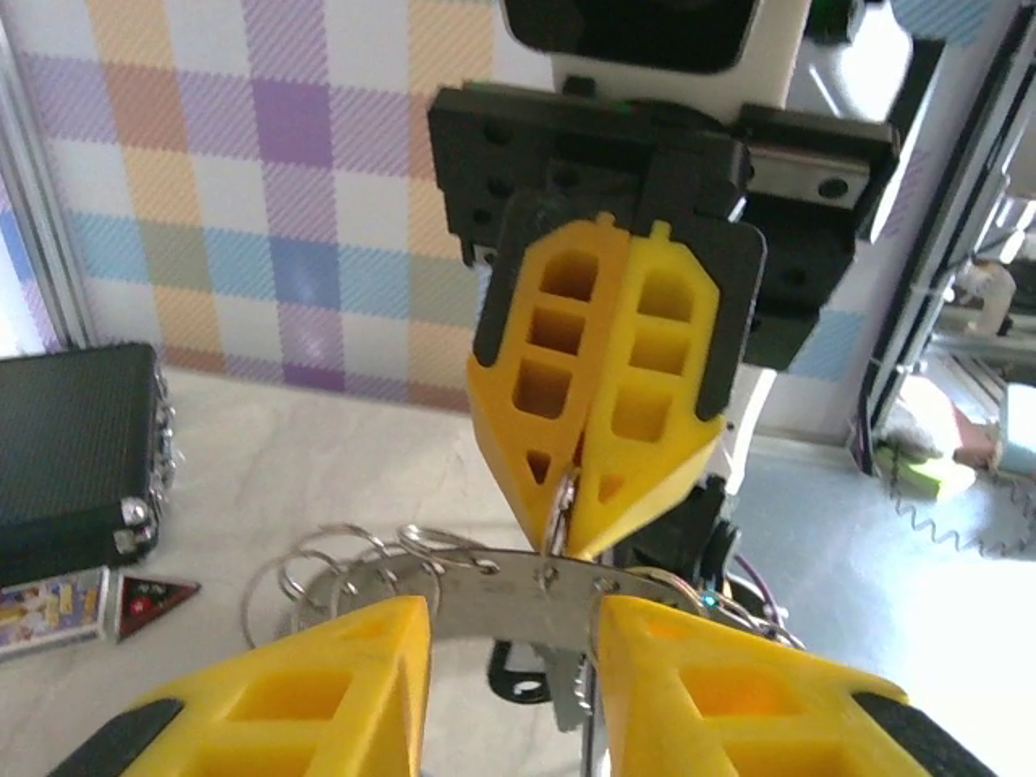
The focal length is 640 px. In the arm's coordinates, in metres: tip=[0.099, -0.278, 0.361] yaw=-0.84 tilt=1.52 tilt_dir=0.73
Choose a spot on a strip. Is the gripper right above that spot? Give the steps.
Strip: pixel (488, 585)
Spot straight below the gripper: below the image
Error right in the image ~ -0.004 m
Error up in the image ~ 0.026 m
Image right, in the arm's axes = (cos(yaw), sin(yaw)) = (cos(-0.84), sin(-0.84)) = (0.667, -0.745)
Image up, in the arm's axes = (-sin(yaw), cos(yaw)) = (0.745, 0.667)
Move = error right * image right + error up * image up = -0.004 * (0.667, -0.745) + 0.026 * (0.745, 0.667) = (0.017, 0.020) m
New position = tip + move = (0.099, -0.278) + (0.017, 0.020) = (0.116, -0.258) m
Length of the move = sqrt(0.017**2 + 0.020**2) = 0.026 m
Lined up (within 0.02 m)? 0.026 >= 0.02, so no
